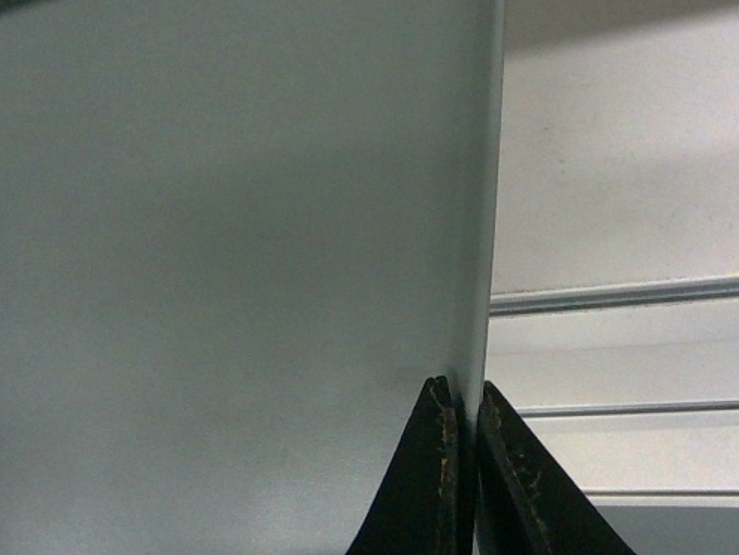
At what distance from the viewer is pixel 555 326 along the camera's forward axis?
0.802 ft

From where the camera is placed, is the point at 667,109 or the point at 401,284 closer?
the point at 401,284

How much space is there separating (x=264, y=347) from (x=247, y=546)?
0.04m

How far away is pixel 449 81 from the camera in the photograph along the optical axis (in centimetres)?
12.4

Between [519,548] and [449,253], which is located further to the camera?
[449,253]

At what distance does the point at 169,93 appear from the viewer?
0.15 m

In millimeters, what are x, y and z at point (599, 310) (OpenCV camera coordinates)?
(92, 13, 238)

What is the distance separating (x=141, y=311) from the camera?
13.3 cm

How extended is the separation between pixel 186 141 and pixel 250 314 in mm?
47

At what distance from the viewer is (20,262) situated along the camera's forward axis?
0.15m

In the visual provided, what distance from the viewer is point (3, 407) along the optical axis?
0.456 ft

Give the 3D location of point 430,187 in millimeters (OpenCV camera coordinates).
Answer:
(12, -18, 119)

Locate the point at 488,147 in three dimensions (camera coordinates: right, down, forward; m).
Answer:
(0.022, -0.024, 0.111)

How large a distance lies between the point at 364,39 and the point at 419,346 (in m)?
0.07

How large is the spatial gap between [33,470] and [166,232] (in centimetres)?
5.7

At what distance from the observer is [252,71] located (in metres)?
0.14

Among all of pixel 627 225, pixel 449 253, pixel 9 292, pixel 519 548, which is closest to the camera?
pixel 519 548

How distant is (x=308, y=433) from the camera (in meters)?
0.11

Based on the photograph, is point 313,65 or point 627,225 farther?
point 627,225

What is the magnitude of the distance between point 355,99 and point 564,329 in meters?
0.15

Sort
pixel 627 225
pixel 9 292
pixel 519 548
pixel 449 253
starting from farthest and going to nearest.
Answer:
pixel 627 225, pixel 9 292, pixel 449 253, pixel 519 548

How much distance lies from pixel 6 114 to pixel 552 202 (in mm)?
200

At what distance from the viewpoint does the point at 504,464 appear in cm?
7.7
